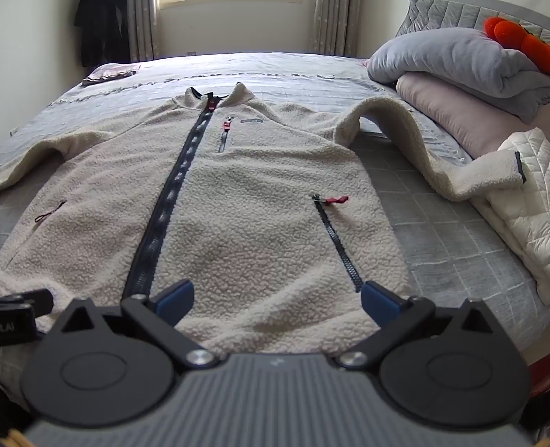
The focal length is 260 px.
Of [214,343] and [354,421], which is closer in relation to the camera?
[354,421]

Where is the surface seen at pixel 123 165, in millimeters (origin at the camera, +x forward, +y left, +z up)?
(375, 252, 95)

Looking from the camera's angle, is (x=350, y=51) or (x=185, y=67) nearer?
(x=185, y=67)

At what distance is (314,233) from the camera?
0.285 meters

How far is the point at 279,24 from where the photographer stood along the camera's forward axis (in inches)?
75.86

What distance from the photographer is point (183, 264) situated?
248mm

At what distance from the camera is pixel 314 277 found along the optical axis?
0.785 feet

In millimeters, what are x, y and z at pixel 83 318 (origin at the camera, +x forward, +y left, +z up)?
(68, 66, -33)

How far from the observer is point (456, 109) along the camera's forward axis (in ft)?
1.740

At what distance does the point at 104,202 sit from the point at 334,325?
318mm

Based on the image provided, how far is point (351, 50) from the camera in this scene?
6.894 feet

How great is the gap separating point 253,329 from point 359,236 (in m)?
0.152

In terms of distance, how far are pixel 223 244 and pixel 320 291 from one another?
0.356 ft

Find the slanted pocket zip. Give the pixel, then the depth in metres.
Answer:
[338,243], 0.274 metres

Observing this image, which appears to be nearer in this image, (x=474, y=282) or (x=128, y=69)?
(x=474, y=282)

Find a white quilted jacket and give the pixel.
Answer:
(523, 190)

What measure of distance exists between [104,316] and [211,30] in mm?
2640

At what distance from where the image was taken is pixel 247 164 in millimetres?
370

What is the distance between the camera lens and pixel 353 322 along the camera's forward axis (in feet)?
0.608
